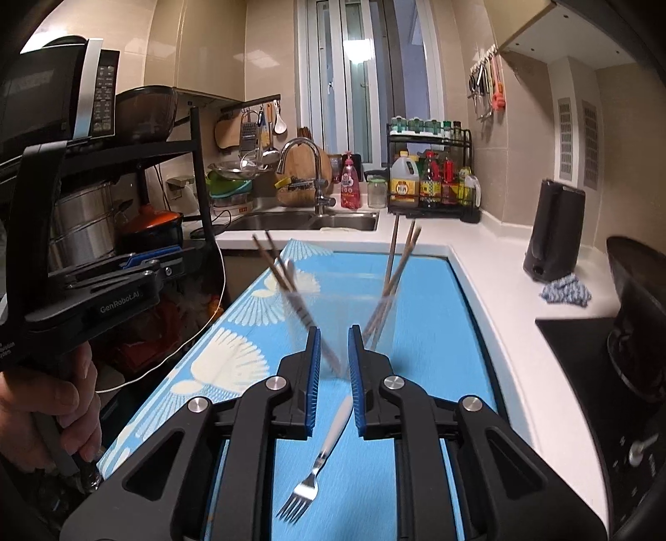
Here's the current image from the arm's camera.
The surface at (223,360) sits 39 cm from the camera.
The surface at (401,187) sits 104 cm from the camera.
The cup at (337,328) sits 32 cm from the camera.
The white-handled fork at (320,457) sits 24 cm from the camera.
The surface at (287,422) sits 6 cm from the camera.
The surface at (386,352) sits 33 cm from the camera.
